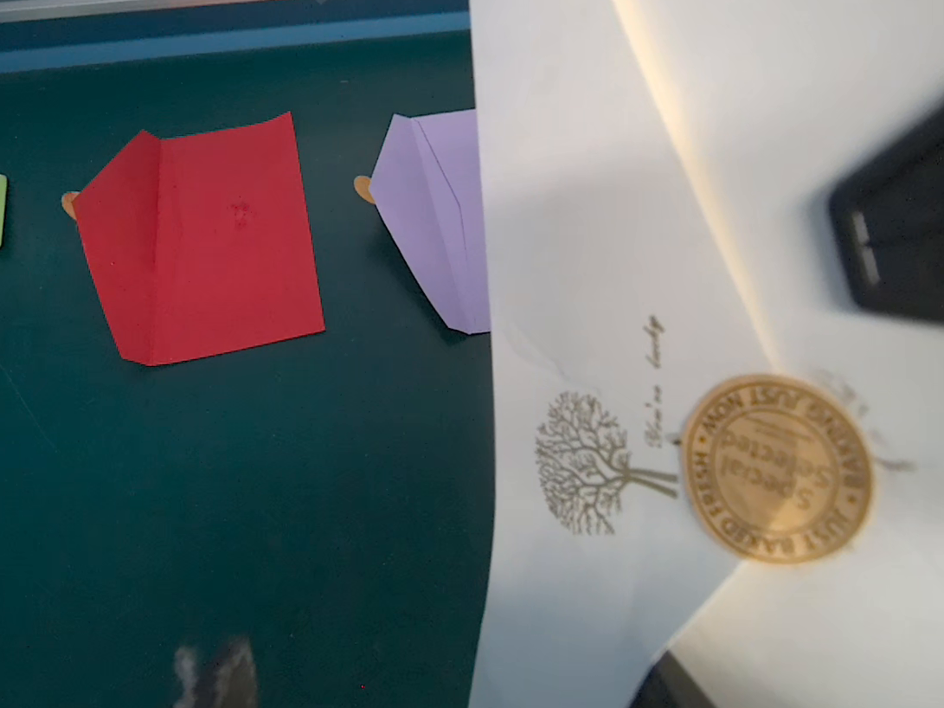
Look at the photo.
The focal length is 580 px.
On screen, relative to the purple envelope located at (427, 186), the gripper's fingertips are lower.
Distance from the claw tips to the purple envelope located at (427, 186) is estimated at 36.9cm.
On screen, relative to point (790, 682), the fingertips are higher.
